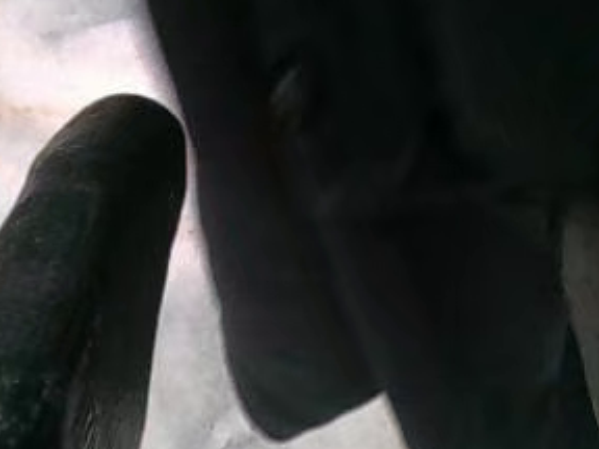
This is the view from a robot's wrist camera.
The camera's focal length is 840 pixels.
- Which is at less depth: the surface at column 63, row 25 or the surface at column 570, row 279?
- It looks like the surface at column 570, row 279 is nearer.
- Which is at less depth: the surface at column 585, row 169 or the surface at column 61, row 96?
- It looks like the surface at column 585, row 169 is nearer.
- Which is at less depth: the surface at column 48, row 69 or the surface at column 550, row 223?
- It looks like the surface at column 550, row 223 is nearer.
- the depth at the surface at column 63, row 13?
- It's about 895 mm away.
